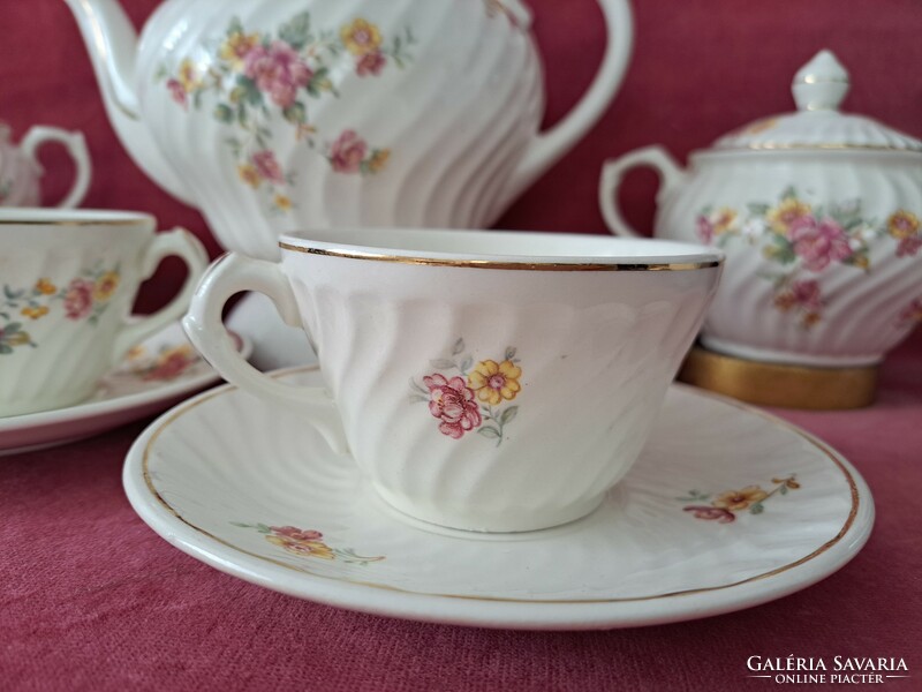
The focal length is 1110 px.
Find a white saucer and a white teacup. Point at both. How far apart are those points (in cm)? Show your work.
White saucer: at (509, 576), depth ≈ 20.8 cm
White teacup: at (474, 359), depth ≈ 21.0 cm
Difference across the image ≈ 4.1 cm
Depth difference = 21.0 - 20.8 = 0.2 cm
Straight-line distance = sqrt(difference across the image^2 + depth difference^2) = sqrt(4.1^2 + 0.2^2) = 4.1 cm
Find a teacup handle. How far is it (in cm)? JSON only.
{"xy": [231, 359], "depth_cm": 23.3}
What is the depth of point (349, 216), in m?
0.317
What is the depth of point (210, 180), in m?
0.317
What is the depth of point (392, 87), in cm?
29.7
